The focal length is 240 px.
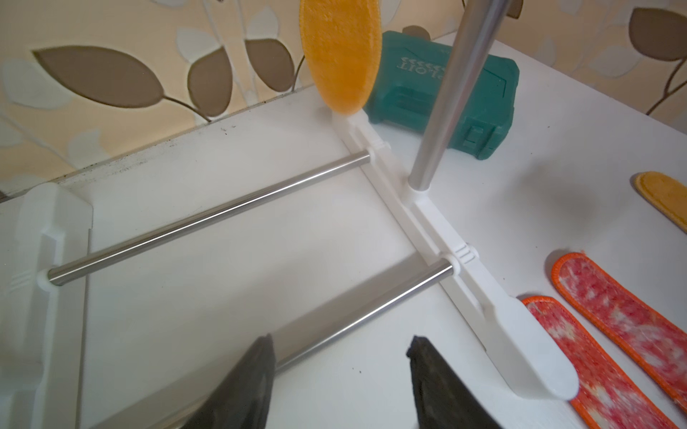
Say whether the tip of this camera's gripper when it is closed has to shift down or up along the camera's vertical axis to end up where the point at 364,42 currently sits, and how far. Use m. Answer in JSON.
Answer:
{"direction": "up", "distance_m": 0.201}

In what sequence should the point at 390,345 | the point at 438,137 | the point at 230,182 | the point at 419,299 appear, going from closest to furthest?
the point at 438,137 < the point at 390,345 < the point at 419,299 < the point at 230,182

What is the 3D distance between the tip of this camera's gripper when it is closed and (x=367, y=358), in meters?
0.149

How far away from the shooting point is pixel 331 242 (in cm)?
28.1

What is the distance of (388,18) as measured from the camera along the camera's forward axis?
0.482 meters

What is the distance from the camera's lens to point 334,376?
0.702 ft

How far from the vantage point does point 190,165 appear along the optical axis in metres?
0.342

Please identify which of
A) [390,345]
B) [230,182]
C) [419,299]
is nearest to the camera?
[390,345]

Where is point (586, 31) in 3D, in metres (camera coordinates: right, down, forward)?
(0.488, -0.341, 0.477)

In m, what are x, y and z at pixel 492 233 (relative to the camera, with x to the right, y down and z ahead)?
(0.182, 0.023, 0.291)

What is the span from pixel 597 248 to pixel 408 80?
12.36 inches

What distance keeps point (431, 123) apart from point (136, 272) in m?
0.332

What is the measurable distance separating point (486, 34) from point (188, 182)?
0.355 m

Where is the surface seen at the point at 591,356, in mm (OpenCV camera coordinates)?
(225, 122, 216)

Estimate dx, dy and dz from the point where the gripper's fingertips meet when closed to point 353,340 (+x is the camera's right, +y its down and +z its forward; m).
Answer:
(0.010, 0.064, 0.134)

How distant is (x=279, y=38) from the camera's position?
0.396 meters

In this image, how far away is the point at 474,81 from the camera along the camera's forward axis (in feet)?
0.535

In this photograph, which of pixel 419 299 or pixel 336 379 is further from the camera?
pixel 419 299

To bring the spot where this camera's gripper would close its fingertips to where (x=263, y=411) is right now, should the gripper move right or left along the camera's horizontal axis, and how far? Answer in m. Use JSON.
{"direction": "left", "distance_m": 0.028}

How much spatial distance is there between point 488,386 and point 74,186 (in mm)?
528

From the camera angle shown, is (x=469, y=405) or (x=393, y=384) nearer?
(x=469, y=405)

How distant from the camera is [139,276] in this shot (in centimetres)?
25.8

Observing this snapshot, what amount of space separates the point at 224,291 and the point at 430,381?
23.6cm

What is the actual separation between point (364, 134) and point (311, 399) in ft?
0.908

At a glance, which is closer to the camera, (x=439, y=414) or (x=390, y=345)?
(x=439, y=414)

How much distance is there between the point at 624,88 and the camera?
46.9cm

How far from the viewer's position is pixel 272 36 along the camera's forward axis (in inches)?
15.24
